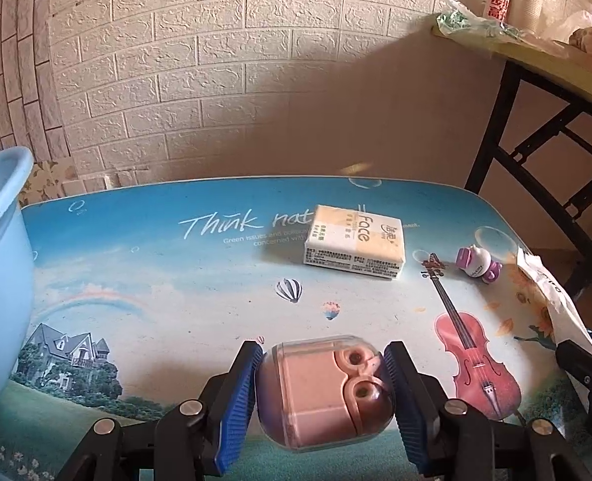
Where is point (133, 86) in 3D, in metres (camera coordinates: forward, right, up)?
(0.572, -0.378, 0.361)

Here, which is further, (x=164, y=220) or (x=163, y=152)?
(x=163, y=152)

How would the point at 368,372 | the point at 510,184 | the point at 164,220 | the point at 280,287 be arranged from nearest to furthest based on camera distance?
1. the point at 368,372
2. the point at 280,287
3. the point at 164,220
4. the point at 510,184

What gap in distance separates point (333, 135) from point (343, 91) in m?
0.112

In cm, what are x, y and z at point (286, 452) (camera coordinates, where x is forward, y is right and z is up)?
(11.0, -0.6, -9.1)

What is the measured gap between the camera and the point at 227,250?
21.3cm

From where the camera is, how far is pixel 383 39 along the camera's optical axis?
54.1 centimetres

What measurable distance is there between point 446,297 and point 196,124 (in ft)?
2.153

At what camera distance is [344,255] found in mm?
189

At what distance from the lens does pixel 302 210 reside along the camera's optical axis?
0.837 feet

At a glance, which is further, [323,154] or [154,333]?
[323,154]

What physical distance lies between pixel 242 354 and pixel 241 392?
0.060 ft

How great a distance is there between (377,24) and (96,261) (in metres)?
0.654

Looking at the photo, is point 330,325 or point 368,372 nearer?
point 368,372

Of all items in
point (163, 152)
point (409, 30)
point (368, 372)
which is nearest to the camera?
point (368, 372)

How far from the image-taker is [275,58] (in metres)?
0.571

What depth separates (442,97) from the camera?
624 mm

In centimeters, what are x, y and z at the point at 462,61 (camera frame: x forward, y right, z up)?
(55.7, 37.7, 43.7)

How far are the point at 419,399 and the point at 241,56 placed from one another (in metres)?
0.674

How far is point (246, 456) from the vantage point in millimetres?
108

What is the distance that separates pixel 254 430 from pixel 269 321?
6.3 centimetres

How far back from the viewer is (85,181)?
2.333ft

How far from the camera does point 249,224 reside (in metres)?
0.237
